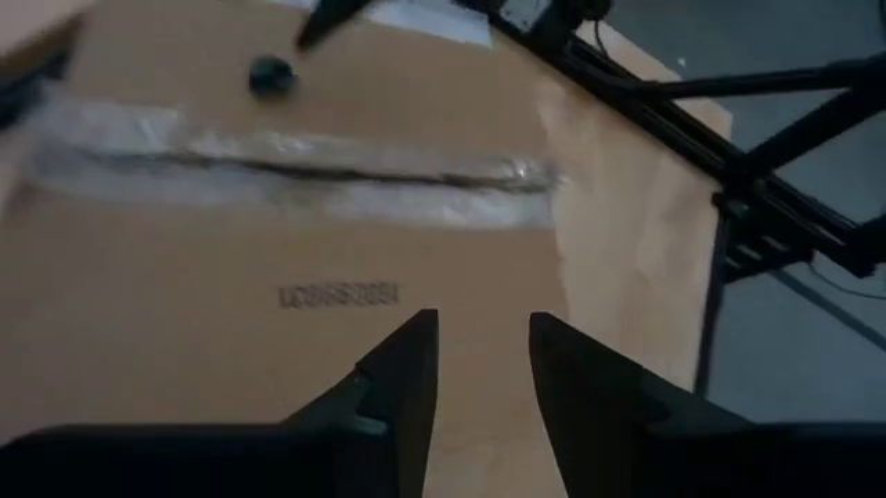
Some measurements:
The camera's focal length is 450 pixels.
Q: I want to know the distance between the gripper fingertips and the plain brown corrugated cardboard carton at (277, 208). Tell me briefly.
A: Straight-line range from the fingertips to the plain brown corrugated cardboard carton at (277, 208): 189 mm.
